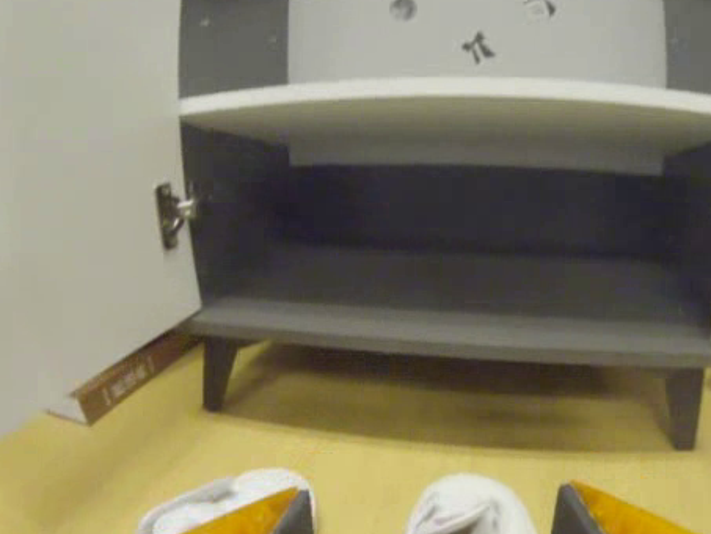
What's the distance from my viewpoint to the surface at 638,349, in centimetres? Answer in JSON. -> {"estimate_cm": 32.0}
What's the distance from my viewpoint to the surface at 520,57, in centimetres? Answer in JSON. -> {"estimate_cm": 54.5}
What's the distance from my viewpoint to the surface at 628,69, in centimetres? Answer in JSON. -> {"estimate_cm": 50.5}
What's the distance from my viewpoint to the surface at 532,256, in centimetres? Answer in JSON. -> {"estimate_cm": 57.1}
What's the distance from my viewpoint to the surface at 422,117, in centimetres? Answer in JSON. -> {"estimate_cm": 41.8}
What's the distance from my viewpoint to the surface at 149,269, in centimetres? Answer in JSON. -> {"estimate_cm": 38.8}
